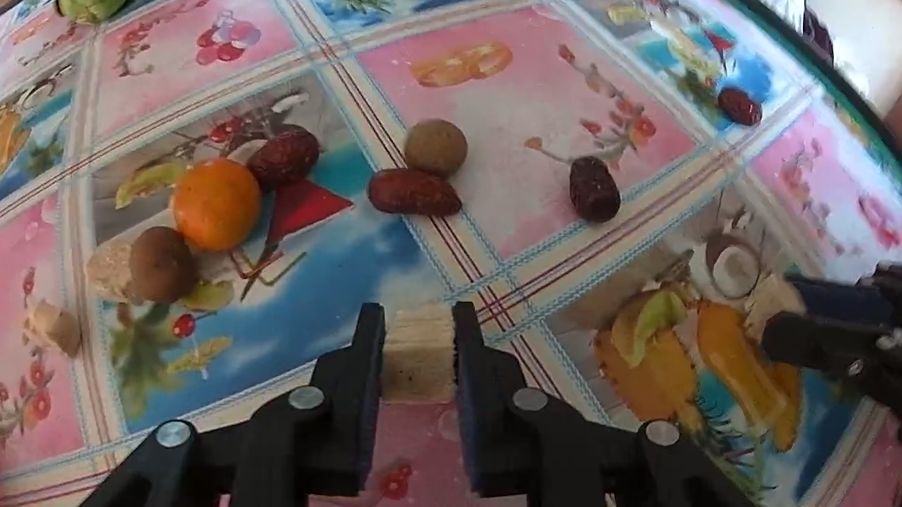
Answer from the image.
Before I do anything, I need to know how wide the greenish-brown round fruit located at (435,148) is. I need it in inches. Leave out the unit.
0.9
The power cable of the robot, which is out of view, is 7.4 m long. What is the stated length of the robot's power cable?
7.4 m
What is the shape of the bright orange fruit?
The bright orange fruit is roughly spherical.
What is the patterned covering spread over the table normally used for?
It is normally used to protect and decorate the surface of a table.
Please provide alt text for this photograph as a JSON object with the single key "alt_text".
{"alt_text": "A black gripper holds a pale tan piece above a colourful printed surface scattered with small food items."}
